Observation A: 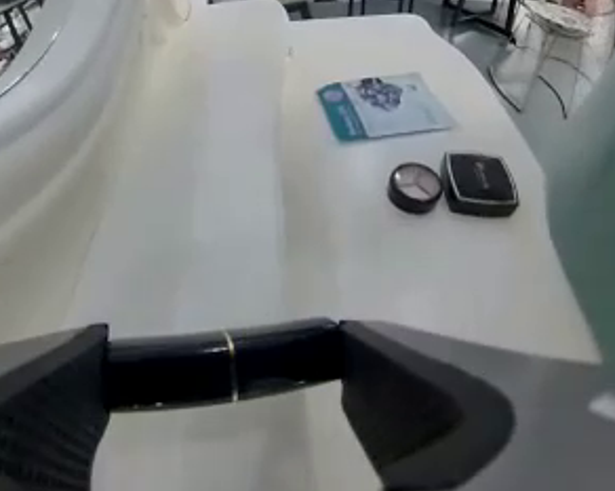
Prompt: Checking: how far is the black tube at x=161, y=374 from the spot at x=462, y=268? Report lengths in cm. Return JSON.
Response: {"answer_cm": 24.5}

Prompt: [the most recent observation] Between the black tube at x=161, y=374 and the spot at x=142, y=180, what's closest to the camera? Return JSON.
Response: {"answer": "black tube at x=161, y=374"}

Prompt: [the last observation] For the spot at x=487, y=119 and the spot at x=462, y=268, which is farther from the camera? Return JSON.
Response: {"answer": "spot at x=487, y=119"}

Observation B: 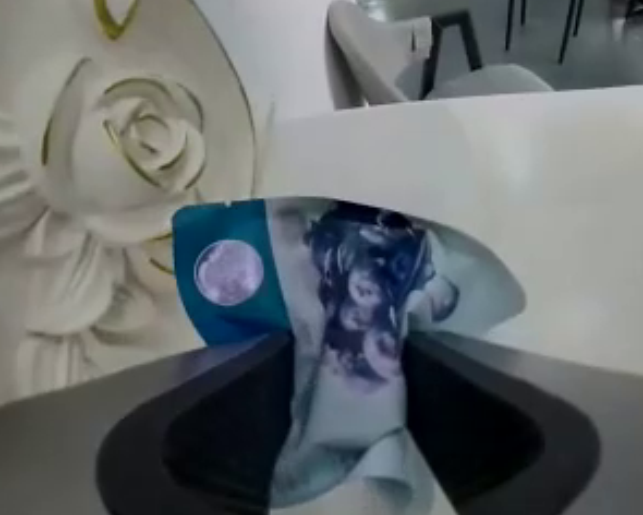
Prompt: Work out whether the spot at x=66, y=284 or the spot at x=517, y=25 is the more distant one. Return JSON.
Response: {"answer": "spot at x=517, y=25"}

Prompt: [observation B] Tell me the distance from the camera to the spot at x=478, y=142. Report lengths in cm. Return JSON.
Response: {"answer_cm": 28.3}

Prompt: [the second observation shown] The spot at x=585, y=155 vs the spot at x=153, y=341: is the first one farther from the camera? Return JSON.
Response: {"answer": true}

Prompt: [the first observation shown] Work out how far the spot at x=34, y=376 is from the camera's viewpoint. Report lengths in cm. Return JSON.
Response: {"answer_cm": 6.0}

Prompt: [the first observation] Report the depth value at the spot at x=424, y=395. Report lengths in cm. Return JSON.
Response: {"answer_cm": 8.3}

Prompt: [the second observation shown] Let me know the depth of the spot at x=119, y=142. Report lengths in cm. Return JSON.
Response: {"answer_cm": 8.7}

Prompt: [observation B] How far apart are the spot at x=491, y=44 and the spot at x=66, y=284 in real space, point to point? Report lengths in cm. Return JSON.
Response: {"answer_cm": 212.3}

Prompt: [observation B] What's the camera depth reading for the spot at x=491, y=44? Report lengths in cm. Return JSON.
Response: {"answer_cm": 148.3}

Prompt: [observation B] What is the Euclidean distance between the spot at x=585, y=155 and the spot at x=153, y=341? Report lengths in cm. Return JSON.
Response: {"answer_cm": 34.8}

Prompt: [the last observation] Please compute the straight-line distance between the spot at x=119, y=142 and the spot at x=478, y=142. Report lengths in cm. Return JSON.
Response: {"answer_cm": 29.9}

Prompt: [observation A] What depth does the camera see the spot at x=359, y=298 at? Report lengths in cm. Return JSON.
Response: {"answer_cm": 25.4}

